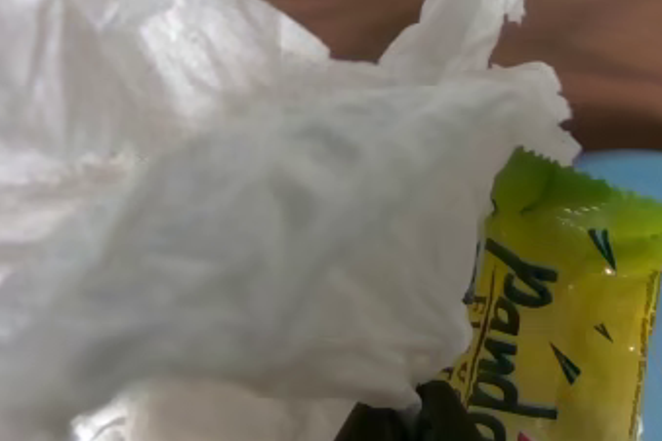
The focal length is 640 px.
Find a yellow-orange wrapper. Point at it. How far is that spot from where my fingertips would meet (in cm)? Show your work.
Where the fingertips would meet: at (396, 413), depth ≈ 9.5 cm
Yellow-orange wrapper: at (547, 373), depth ≈ 9.2 cm
Forward = object depth − fingertip depth = 9.2 − 9.5 = -0.3 cm
Right of the fingertips ≈ 2.2 cm
Down from the fingertips ≈ -0.7 cm
Distance = √(forward² + right² + down²) = √((-0.3)² + 2.2² + (-0.7)²) = 2.3 cm
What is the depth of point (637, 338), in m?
0.092
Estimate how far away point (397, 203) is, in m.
0.096
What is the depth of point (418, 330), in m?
0.093
